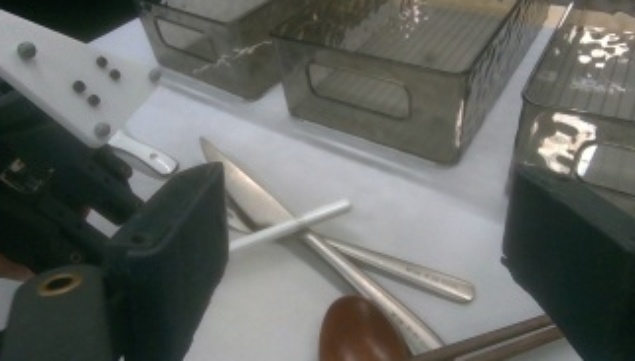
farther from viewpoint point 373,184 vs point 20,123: point 373,184
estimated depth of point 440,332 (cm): 22
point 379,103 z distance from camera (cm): 31
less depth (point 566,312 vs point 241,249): point 566,312
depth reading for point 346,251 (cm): 26
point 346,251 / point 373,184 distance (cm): 6
